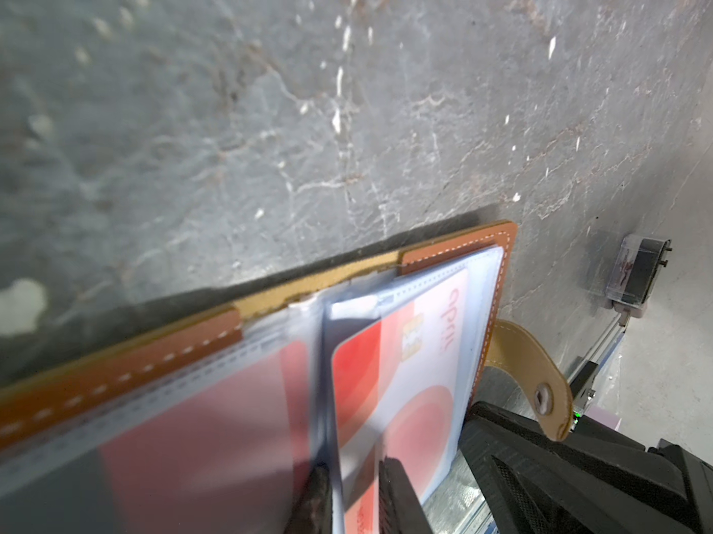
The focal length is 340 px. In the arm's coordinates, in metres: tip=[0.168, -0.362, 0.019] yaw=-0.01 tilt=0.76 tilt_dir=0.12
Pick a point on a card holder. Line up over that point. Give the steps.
Card holder: at (185, 339)
Where the gripper would land: (353, 487)
Offset right in the picture ≈ -0.034 m
Offset up in the picture ≈ 0.055 m
Picture right, in the arm's axes = (cos(yaw), sin(yaw)) = (cos(-0.01), sin(-0.01)) = (1.000, -0.010)
Picture up, in the arm's axes = (-sin(yaw), cos(yaw)) = (0.010, 1.000)
Move = offset right × picture right + offset up × picture up = -0.034 × (1.000, -0.010) + 0.055 × (0.010, 1.000) = (-0.033, 0.055) m
Goal = tip + move = (0.168, -0.362) + (-0.033, 0.055) = (0.135, -0.307) m
Length of the move = √((-0.033)² + 0.055²) = 0.064 m
Lined up already (within 0.02 m)? 0.064 ≥ 0.02, so no
